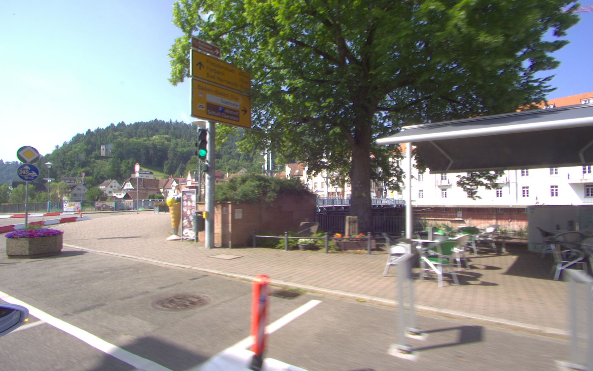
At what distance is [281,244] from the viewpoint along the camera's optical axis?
9.54 meters

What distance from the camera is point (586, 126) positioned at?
14.3 feet

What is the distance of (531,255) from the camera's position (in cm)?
881

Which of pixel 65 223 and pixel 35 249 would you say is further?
pixel 65 223

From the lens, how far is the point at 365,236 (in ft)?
31.7

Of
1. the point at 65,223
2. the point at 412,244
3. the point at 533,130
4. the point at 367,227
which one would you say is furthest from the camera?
the point at 65,223

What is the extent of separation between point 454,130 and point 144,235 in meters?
11.0

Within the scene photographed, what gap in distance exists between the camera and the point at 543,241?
9.02m

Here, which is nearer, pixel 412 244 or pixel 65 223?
pixel 412 244

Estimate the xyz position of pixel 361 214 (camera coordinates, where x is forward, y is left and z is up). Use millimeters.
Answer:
(10723, -2301, -802)

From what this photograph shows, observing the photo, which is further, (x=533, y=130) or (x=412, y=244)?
(x=412, y=244)

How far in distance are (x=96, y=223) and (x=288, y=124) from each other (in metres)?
10.6

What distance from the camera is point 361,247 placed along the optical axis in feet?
29.8

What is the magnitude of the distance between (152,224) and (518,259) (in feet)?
45.8

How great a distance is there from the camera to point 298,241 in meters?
9.49

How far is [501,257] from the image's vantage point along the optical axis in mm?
8494

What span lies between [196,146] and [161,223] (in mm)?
6544

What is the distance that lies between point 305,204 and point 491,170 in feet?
22.3

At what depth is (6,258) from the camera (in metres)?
7.49

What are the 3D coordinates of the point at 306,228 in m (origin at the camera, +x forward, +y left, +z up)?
(10.02, -0.31, -1.17)

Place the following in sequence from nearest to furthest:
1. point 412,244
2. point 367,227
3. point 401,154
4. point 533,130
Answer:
point 533,130 < point 412,244 < point 367,227 < point 401,154

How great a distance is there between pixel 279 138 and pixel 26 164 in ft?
28.9

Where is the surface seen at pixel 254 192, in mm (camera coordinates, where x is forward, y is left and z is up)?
(10248, 1449, -33)
